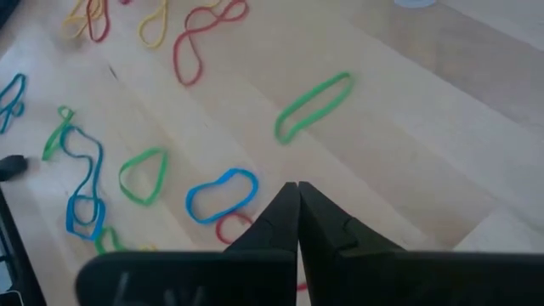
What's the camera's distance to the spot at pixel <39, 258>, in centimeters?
31 centimeters
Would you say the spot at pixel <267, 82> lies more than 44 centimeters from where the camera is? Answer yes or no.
no
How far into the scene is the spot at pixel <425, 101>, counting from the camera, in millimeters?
198 millimeters
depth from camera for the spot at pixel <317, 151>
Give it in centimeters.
22 centimeters
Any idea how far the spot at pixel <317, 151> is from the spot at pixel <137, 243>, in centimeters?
20 centimeters
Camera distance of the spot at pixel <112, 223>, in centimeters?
28 centimeters
